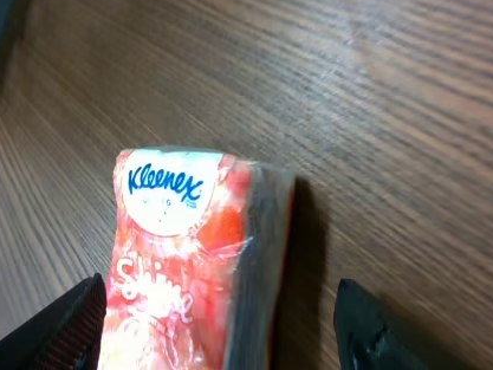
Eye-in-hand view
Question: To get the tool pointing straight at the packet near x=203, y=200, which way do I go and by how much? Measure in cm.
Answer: 0.4 cm to the left, 1.8 cm up

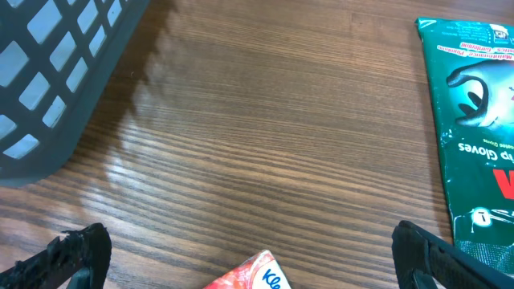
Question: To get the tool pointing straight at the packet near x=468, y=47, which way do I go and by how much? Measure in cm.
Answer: 24.3 cm to the right, 4.3 cm up

